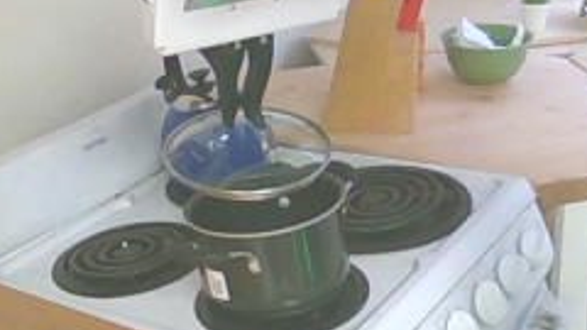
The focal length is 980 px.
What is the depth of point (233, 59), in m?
0.923
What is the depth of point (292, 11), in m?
0.918
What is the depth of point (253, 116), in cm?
96.8
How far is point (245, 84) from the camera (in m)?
0.944
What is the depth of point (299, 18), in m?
0.926
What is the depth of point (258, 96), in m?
0.958
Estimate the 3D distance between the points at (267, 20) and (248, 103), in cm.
9.0
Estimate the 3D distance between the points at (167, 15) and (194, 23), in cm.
2.8
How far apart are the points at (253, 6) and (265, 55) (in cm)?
5.9
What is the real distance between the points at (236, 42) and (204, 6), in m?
0.056
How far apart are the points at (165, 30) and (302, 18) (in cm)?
14.0
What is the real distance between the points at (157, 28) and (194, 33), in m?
0.037
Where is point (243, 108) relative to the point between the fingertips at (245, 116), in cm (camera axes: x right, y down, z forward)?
-0.2, -0.6, -2.1
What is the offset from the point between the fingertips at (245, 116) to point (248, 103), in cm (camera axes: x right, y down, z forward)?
0.3, -1.1, -2.1
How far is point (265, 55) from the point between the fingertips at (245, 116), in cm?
7.2
